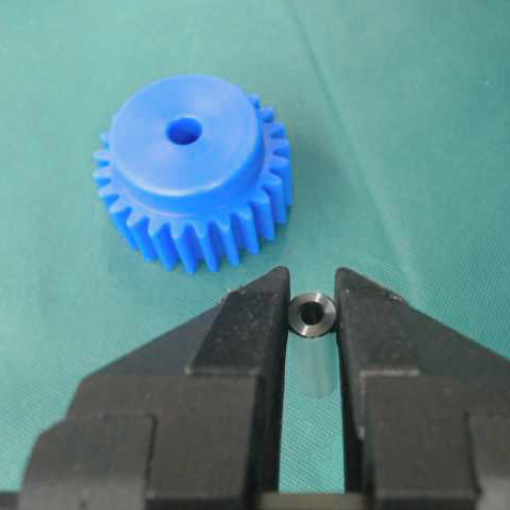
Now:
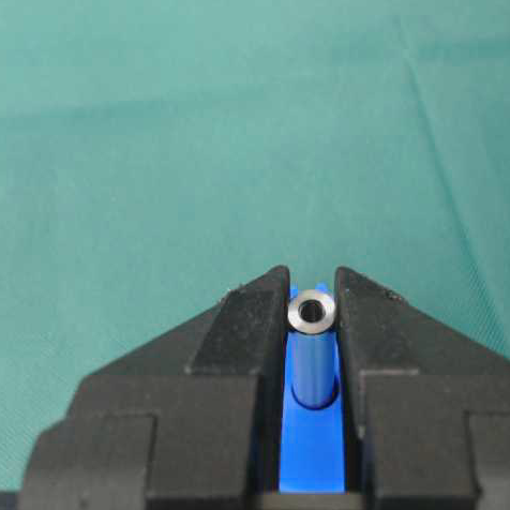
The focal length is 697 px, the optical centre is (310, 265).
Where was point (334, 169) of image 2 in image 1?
[211, 21]
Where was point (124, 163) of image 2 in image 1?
[41, 30]
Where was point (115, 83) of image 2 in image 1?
out of view
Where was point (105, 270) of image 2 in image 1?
[30, 105]
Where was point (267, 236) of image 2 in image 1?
[158, 71]
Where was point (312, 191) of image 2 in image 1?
[194, 37]
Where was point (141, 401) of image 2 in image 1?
on the gripper
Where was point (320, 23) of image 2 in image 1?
out of view
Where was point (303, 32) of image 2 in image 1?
out of view
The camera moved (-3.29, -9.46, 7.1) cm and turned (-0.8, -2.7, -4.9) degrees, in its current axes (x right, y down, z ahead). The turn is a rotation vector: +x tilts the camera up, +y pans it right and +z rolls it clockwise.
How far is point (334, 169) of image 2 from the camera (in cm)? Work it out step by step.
Match in image 1: (211, 21)
Lens distortion: small
With the camera's turn undone = (211, 21) rotated by (0.8, 2.7, 4.9) degrees = (265, 5)
Parallax in y = 5 - 169 = -164 px
Pixels from centre = 5 - 265 = -260 px
Depth = (focal length × move down - pixels from centre × move ahead) / parallax = (697 × (-9.46) - (-260) × 7.1) / (-164) = (-6593.62 - (-1846)) / (-164) = -4747.62 / (-164) = 28.9 cm
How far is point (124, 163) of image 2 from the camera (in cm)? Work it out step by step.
Match in image 1: (41, 30)
Lens distortion: small
With the camera's turn undone = (41, 30) rotated by (0.8, 2.7, 4.9) degrees = (98, 2)
Parallax in y = 2 - 163 = -161 px
Pixels from centre = 2 - 265 = -263 px
Depth = (focal length × move down - pixels from centre × move ahead) / parallax = (697 × (-9.46) - (-263) × 7.1) / (-161) = (-6593.62 - (-1867.3)) / (-161) = -4726.32 / (-161) = 29.4 cm
